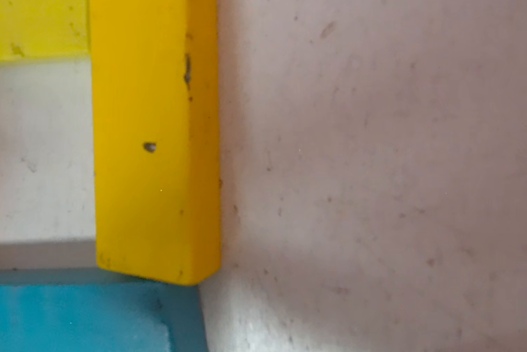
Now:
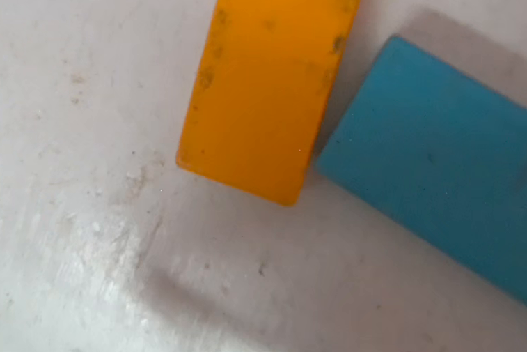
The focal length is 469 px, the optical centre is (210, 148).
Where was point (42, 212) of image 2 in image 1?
out of view
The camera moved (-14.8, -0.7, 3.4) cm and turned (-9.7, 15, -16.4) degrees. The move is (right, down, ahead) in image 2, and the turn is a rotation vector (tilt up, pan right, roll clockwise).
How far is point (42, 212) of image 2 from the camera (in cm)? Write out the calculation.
Match in image 1: out of view, so can't triangulate
Estimated depth: about 13.4 cm
